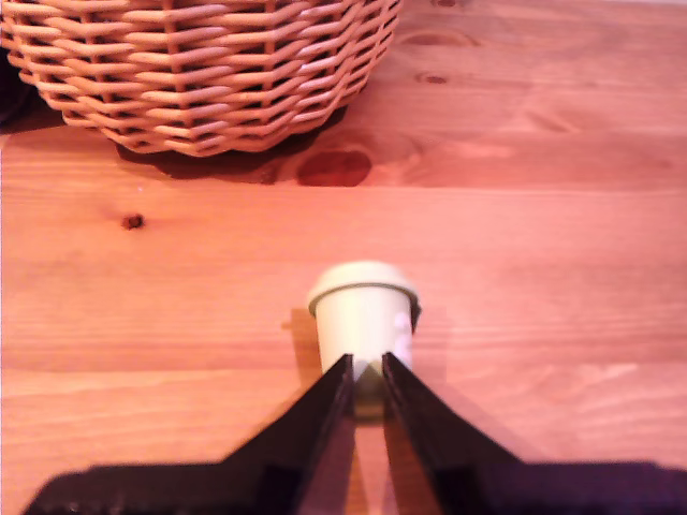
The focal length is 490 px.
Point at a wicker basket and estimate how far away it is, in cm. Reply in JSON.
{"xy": [203, 69], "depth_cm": 17.6}
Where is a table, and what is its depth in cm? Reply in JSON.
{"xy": [537, 248], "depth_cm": 20.4}
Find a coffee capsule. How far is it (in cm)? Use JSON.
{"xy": [365, 315], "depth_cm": 13.5}
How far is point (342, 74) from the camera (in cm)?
21.0
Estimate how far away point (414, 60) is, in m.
0.30
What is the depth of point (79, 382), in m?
0.16
